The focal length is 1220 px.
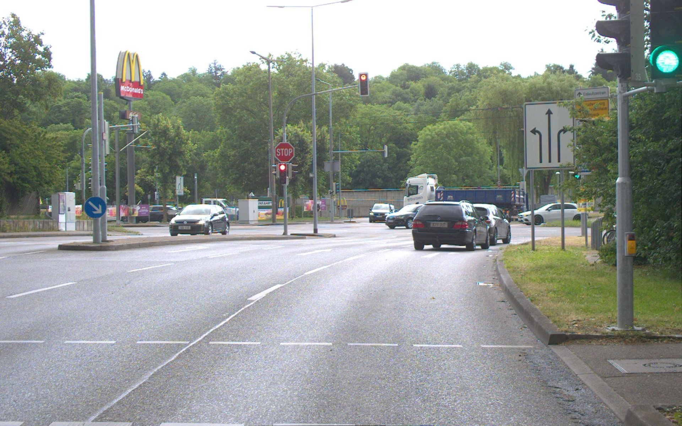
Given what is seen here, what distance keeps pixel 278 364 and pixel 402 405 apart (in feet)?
7.37

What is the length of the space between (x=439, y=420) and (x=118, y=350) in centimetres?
417

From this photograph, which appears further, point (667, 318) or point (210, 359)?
point (667, 318)

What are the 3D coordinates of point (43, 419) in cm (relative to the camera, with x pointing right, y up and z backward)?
(-197, -139, -810)

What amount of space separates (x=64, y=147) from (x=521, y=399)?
50923 millimetres

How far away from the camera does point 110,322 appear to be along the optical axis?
13699 mm

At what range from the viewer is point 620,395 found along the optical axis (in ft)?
29.5

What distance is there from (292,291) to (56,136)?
41.1 m

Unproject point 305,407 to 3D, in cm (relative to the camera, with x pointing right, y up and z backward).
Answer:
(-23, -137, -847)

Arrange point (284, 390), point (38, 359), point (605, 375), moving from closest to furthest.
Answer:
point (284, 390) → point (605, 375) → point (38, 359)

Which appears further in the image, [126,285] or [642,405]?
[126,285]

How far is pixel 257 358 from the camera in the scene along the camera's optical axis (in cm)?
1097

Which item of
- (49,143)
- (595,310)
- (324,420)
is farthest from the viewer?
(49,143)

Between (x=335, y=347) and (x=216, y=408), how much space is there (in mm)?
3432

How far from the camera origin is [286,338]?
12.5 metres

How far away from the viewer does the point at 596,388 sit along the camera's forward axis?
9.34m

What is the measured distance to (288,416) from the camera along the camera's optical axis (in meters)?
8.18

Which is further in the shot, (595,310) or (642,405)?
(595,310)

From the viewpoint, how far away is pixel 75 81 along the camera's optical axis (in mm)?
59795

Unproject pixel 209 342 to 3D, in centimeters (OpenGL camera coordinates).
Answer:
(-129, -132, -1212)

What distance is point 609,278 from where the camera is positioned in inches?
786

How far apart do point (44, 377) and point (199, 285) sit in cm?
947

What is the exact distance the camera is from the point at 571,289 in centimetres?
1716
